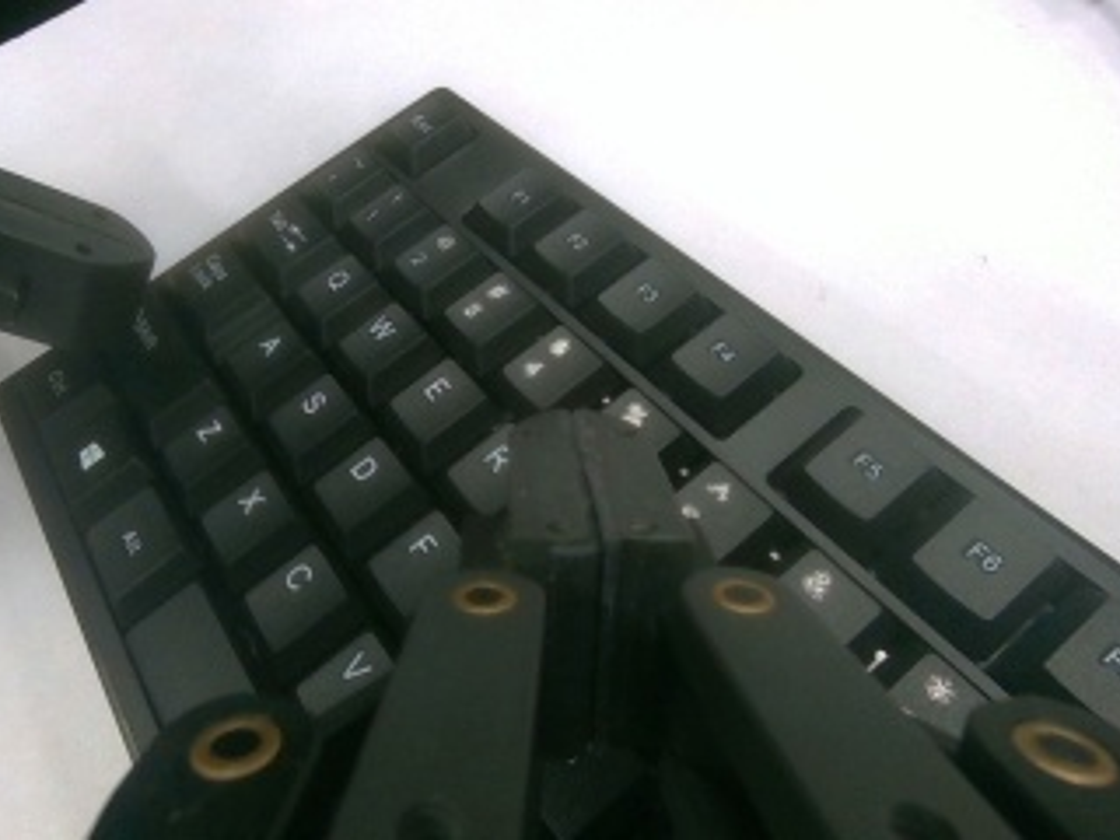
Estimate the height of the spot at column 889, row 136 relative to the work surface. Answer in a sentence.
Relative to the work surface, the height of the spot at column 889, row 136 is 0 millimeters.
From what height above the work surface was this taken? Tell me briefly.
The lens's height over the work surface is 129 millimeters.
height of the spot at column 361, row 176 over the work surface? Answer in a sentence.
The spot at column 361, row 176 is 21 millimeters above the work surface.
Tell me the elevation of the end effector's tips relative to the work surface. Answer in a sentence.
To bring its tips level with the work surface, the hand must descend 31 millimeters.
